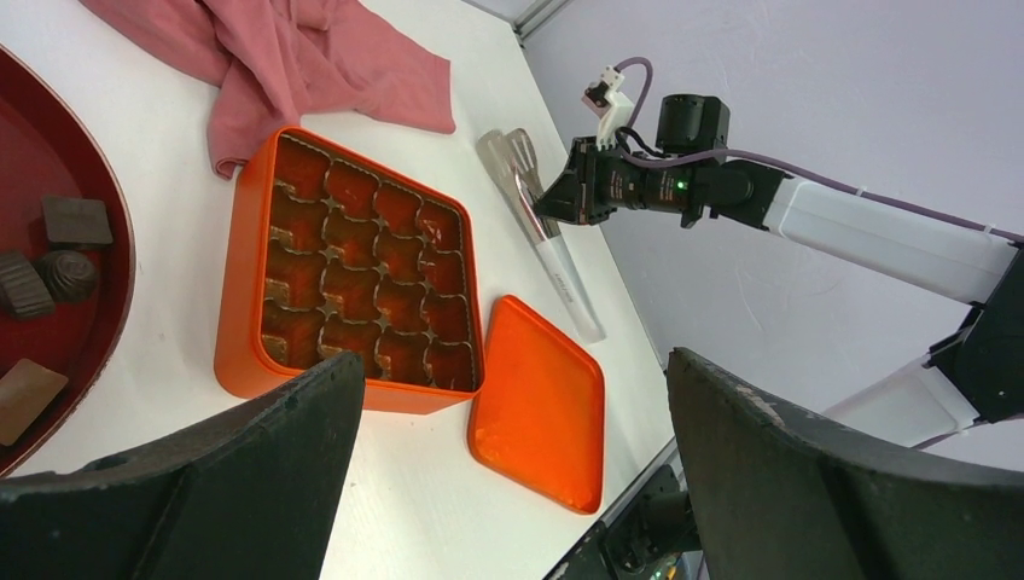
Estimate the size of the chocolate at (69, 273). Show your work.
True size ≈ 2.8 cm
Edges: (56, 251), (84, 298)
Apparent size = √((84 - 56)² + (298 - 251)²) = 55 px
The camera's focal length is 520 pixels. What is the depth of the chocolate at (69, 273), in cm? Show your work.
Distance from the camera = focal length · true size / apparent size = 520 · 2.8 / 55 = 26.5 cm
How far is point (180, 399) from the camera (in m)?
0.303
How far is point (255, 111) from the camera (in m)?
0.389
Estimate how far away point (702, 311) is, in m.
0.845
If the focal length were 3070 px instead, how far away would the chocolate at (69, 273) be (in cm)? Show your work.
Distance from the camera = focal length · true size / apparent size = 3070 · 2.8 / 55 = 156.3 cm
